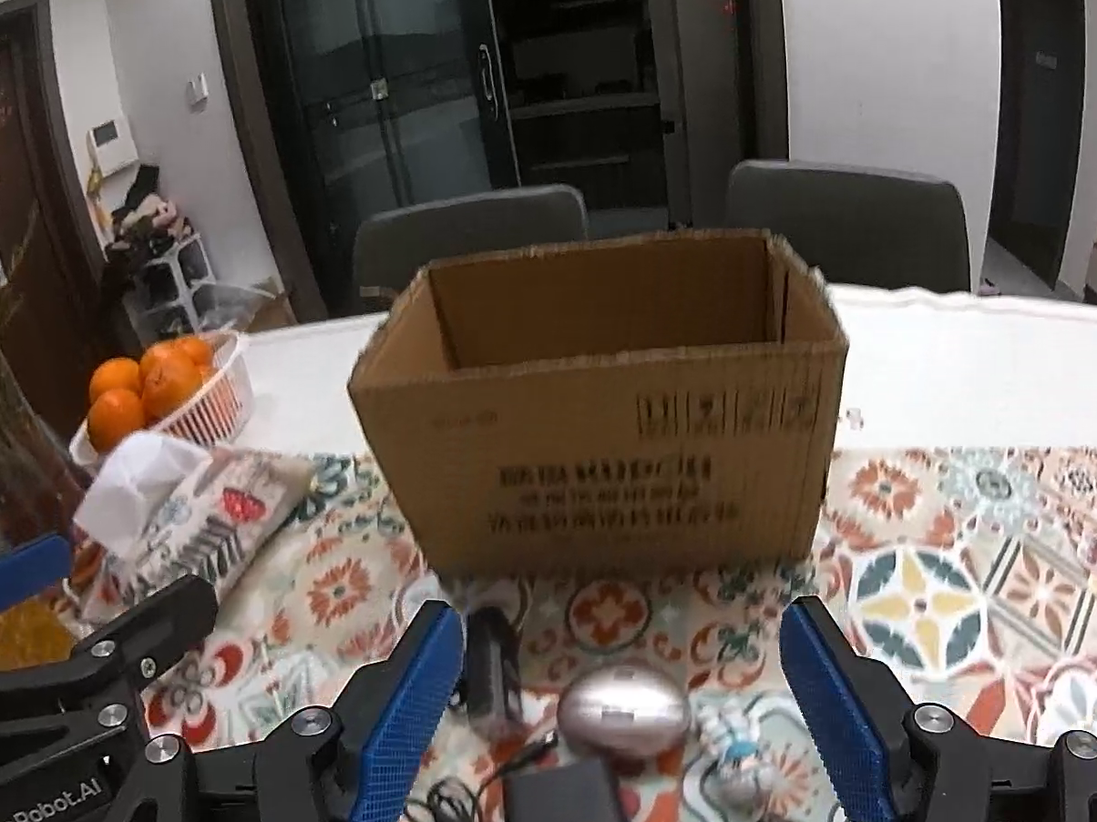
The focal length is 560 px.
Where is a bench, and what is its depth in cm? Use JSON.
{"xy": [1020, 371], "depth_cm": 45.0}
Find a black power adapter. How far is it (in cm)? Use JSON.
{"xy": [568, 816], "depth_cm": 19.9}
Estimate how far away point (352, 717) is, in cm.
7.6
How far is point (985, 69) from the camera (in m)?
0.927
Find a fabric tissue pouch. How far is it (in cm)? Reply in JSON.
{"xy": [191, 516], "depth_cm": 32.1}
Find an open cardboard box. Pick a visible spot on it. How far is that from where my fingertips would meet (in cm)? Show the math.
Where the fingertips would meet: pixel (623, 616), depth ≈ 12.9 cm
Open cardboard box: pixel (610, 453), depth ≈ 26.1 cm
Forward = object depth - fingertip depth = 26.1 - 12.9 = 13.2 cm
Right of the fingertips ≈ -0.5 cm
Down from the fingertips ≈ -4.0 cm
Straight-line distance = √(forward² + right² + down²) = √(13.2² + (-0.5)² + (-4.0)²) = 13.8 cm
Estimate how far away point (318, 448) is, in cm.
47.3
